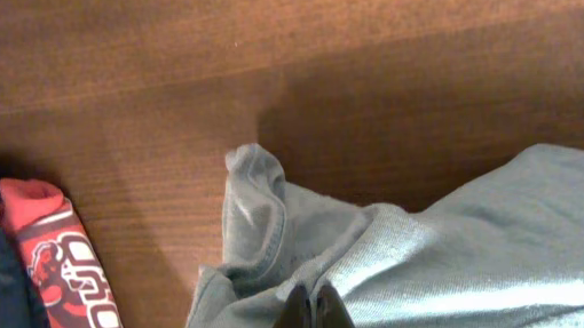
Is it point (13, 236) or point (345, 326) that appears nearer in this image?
point (345, 326)

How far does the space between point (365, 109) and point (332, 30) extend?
4.5 centimetres

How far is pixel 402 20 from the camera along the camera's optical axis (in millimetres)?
188

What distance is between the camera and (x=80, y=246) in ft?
0.774

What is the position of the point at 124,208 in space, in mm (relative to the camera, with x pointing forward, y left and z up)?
(246, 107, -29)

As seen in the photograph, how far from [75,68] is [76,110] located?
0.085 ft

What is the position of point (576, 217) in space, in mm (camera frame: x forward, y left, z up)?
(160, -131, -25)

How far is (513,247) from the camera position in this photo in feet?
0.520

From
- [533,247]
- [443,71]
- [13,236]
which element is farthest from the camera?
[13,236]

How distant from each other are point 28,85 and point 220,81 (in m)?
0.132

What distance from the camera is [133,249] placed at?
0.248 meters

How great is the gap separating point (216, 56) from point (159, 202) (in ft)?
0.318

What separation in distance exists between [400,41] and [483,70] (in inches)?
1.74

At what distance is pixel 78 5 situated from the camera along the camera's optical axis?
0.764 feet

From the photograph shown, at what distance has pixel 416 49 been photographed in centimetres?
18.8

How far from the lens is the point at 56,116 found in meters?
0.248

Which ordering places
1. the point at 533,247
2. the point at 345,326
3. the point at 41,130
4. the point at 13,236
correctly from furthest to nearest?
the point at 41,130 > the point at 13,236 > the point at 533,247 > the point at 345,326

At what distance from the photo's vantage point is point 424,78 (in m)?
0.189

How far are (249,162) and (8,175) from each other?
18.1cm

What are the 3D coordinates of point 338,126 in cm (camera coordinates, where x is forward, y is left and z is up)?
(20.3, -2.6, 2.1)

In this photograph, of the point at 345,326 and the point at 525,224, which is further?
the point at 525,224

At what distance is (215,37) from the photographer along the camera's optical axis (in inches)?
8.42

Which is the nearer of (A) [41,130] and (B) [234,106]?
(B) [234,106]
